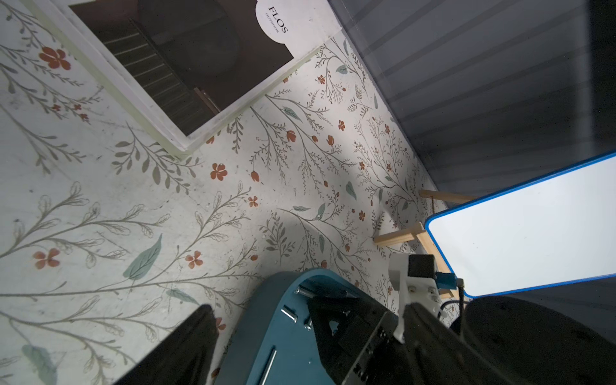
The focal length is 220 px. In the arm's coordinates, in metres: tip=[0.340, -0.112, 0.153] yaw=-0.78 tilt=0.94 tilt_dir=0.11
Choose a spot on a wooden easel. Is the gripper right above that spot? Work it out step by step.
Wooden easel: at (415, 231)
Spot straight below the gripper: (208, 276)
Offset right in the image ≈ 0.258 m
Offset up in the image ≈ 0.041 m
Image right, in the arm's axes = (cos(yaw), sin(yaw)) = (cos(-0.78), sin(-0.78)) = (0.711, -0.703)
Image up, in the arm's axes = (-sin(yaw), cos(yaw)) = (0.703, 0.711)
Move = offset right · image right + offset up · image up = 0.258 · (0.711, -0.703) + 0.041 · (0.703, 0.711) = (0.212, -0.152) m
Goal = tip + move = (0.340, -0.112) + (0.212, -0.152) = (0.552, -0.264) m
Distance to move = √(0.212² + (-0.152)²) = 0.261 m
Lined up (within 0.02 m)? 0.261 ≥ 0.02, so no
